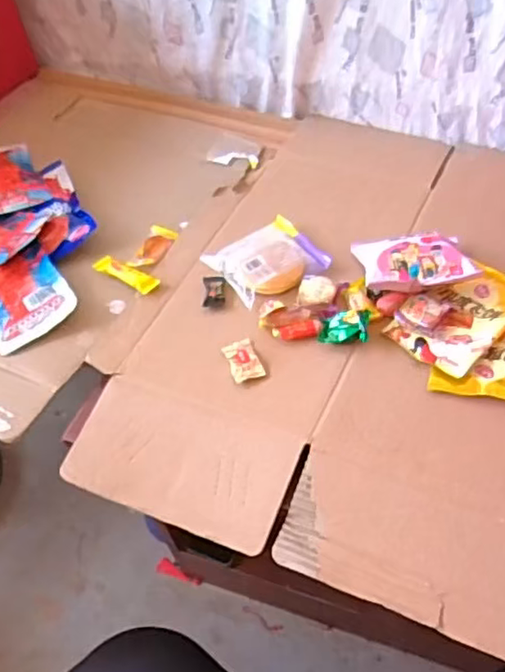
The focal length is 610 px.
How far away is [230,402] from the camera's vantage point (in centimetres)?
62.0

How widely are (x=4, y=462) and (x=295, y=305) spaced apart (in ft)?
2.32

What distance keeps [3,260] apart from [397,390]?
0.48 metres

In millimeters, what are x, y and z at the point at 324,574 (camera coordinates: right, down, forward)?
(62, 206, 511)

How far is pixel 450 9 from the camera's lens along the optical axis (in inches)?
29.96

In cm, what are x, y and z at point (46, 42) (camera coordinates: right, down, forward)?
(-32.9, -46.9, 106.9)

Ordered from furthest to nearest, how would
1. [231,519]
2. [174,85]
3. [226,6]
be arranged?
[174,85], [226,6], [231,519]

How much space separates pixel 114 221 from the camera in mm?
789

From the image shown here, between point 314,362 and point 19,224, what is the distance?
16.20 inches

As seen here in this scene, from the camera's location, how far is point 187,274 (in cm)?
73.6

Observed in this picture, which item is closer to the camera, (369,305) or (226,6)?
(369,305)

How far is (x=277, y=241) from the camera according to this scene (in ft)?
2.37

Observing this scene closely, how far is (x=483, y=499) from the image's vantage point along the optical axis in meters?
0.53

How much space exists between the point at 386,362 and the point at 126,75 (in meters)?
0.70

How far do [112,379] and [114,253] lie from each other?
180 mm

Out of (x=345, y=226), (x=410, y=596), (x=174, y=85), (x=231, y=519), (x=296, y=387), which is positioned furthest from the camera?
(x=174, y=85)

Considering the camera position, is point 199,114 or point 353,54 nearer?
point 353,54

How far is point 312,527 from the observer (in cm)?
54.1

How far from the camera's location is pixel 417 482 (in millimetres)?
543

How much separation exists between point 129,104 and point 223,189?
0.27 meters

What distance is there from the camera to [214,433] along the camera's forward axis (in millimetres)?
604

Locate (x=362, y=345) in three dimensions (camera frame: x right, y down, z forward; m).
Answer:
(0.116, 0.010, 0.643)
